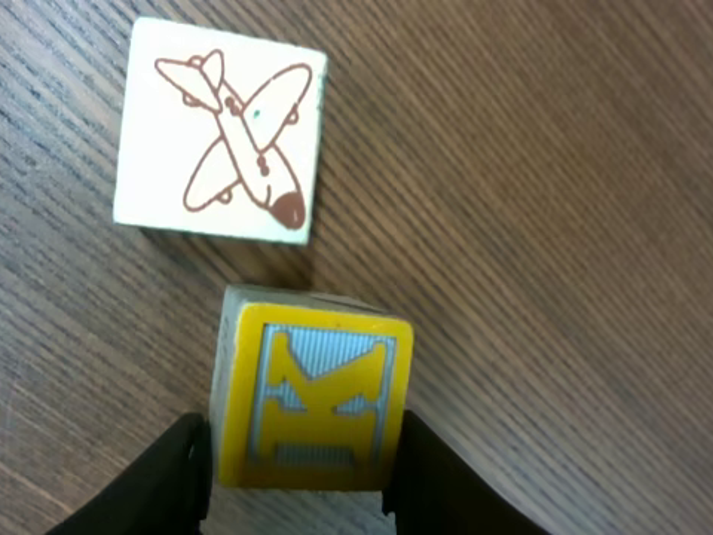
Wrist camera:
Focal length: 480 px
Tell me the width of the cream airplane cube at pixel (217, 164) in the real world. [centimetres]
2.9 cm, roughly.
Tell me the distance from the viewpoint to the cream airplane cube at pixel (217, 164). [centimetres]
Its depth is about 7.2 cm.
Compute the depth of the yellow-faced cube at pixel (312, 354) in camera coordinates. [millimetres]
Approximately 78 mm.
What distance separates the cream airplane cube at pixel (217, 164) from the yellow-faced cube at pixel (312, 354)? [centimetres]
About 3.3 cm apart.
